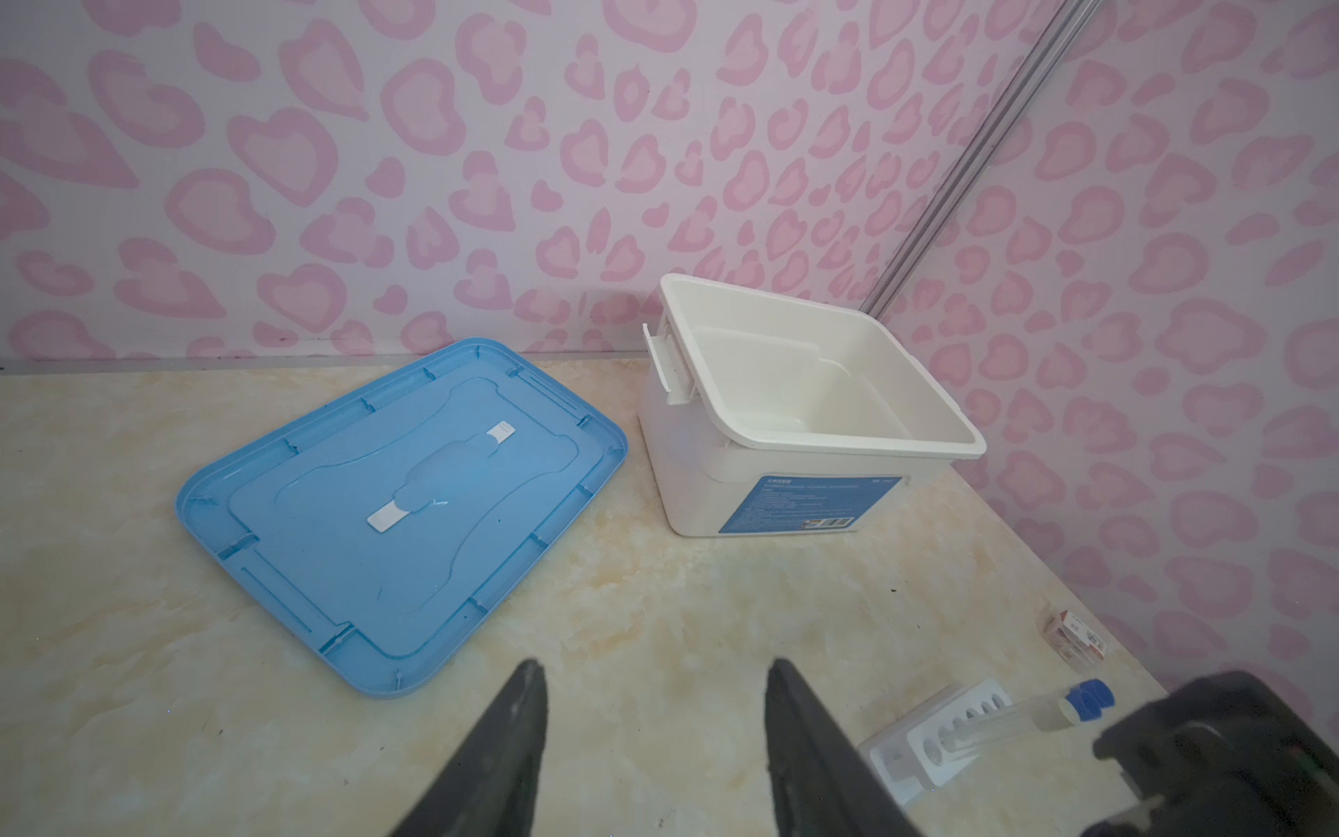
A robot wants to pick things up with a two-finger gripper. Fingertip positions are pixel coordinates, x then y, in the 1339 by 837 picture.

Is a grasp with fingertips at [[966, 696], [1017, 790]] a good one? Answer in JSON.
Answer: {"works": false, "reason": "misses"}

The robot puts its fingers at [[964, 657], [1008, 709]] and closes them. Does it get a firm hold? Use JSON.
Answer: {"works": false, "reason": "finger_hits_object"}

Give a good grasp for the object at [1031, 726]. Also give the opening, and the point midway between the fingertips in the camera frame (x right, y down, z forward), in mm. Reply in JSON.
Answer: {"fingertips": [[1044, 674], [1092, 734]], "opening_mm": 38, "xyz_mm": [300, 192, 336]}

